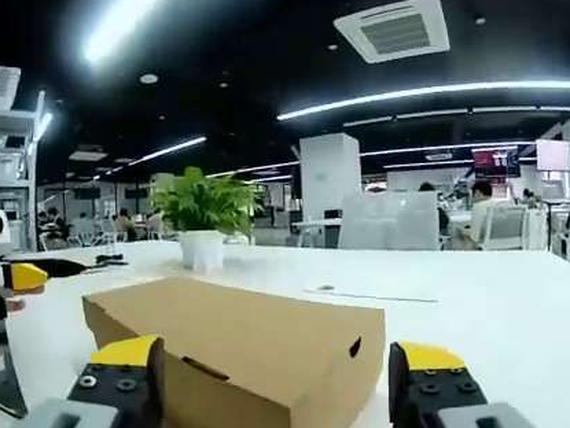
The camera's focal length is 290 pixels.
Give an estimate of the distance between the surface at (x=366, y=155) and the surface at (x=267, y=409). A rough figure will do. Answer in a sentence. The straight-line distance between the surface at (x=366, y=155) and the surface at (x=267, y=409) is 591 centimeters.
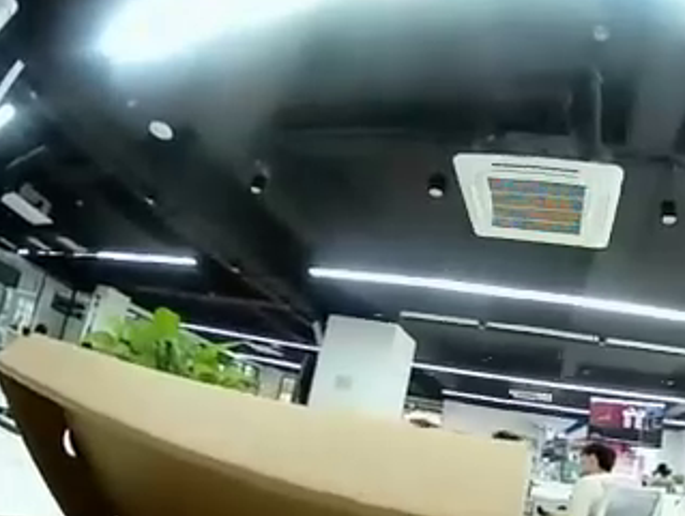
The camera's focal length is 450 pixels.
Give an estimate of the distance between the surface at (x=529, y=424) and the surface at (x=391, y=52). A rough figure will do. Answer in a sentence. The straight-line distance between the surface at (x=529, y=424) and the surface at (x=391, y=52) is 407 centimeters.
